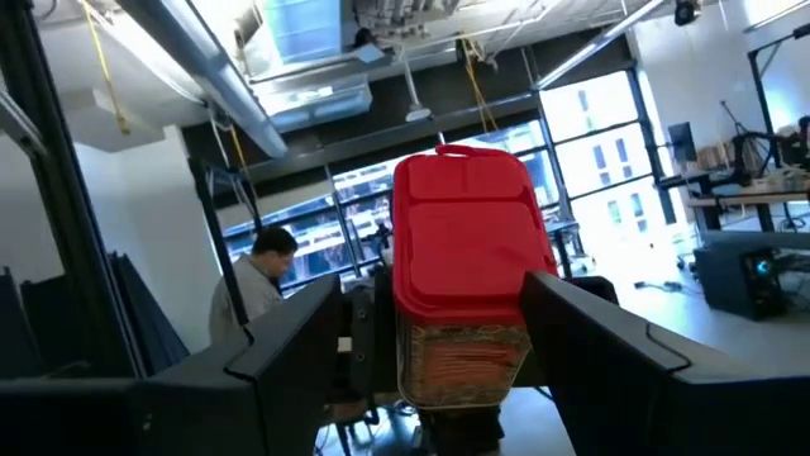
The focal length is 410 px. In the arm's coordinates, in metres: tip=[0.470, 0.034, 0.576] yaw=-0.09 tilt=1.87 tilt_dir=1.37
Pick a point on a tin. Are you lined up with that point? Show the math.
Tin: pixel (462, 271)
Spot straight below the gripper: (442, 296)
Gap right in the picture ~ 0.006 m
Gap up in the picture ~ -0.011 m (measured parallel to the ground, though from here the point appears above the landing spot)
Picture right, in the arm's axes = (cos(yaw), sin(yaw)) = (cos(-0.09), sin(-0.09)) = (0.996, -0.090)
Picture up, in the arm's axes = (-sin(yaw), cos(yaw)) = (0.090, 0.996)
Move = gap right * picture right + gap up * picture up = 0.006 * (0.996, -0.090) + (-0.011) * (0.090, 0.996) = (0.005, -0.011) m
Goal = tip + move = (0.470, 0.034) + (0.005, -0.011) = (0.475, 0.023) m
Length of the move = sqrt(0.005**2 + (-0.011)**2) = 0.012 m
Lined up (within 0.02 m)? 0.012 < 0.02, so yes
